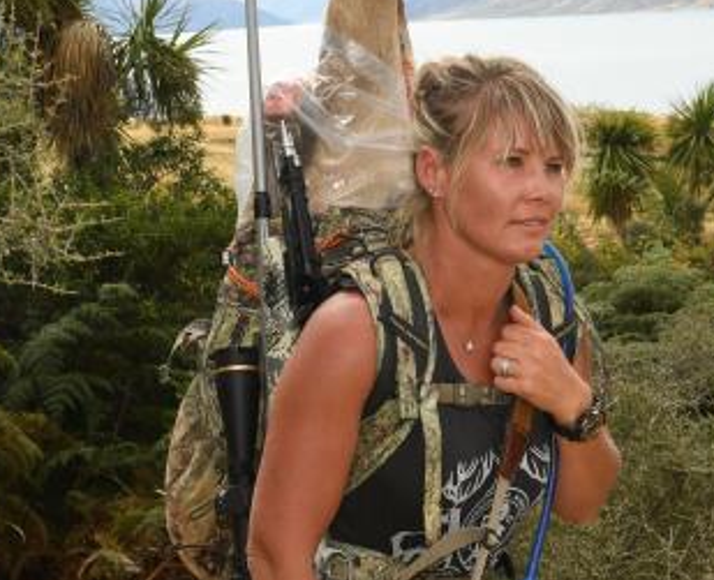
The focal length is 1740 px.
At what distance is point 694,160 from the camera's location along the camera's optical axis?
32526 mm

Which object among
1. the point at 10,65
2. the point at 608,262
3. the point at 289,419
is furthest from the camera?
the point at 608,262

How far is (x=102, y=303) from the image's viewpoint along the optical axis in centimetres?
1448

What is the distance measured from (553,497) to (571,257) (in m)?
15.9

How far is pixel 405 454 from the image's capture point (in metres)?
2.83

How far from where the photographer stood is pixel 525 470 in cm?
309

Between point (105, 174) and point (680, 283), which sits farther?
point (105, 174)

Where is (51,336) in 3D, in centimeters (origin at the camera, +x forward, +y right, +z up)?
(1360, -237, -36)

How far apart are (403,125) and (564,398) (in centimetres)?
60

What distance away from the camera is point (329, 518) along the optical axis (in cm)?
274

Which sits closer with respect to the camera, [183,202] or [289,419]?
[289,419]

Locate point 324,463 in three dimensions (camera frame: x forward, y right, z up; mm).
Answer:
(2693, -50, -268)

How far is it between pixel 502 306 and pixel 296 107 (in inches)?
23.4

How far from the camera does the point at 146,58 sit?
21393mm

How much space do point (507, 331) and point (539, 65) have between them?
18.8 inches

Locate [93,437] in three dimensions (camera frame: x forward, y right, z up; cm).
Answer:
(1318, -198, -111)

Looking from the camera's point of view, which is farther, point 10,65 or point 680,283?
point 680,283

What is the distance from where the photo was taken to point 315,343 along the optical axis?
2735 mm

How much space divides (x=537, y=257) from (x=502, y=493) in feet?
1.54

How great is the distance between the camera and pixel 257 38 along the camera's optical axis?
3434 mm

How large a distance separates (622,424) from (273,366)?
5765 mm

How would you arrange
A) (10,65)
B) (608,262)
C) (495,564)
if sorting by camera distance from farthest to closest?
(608,262) > (10,65) > (495,564)

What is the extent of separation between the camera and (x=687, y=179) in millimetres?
32500
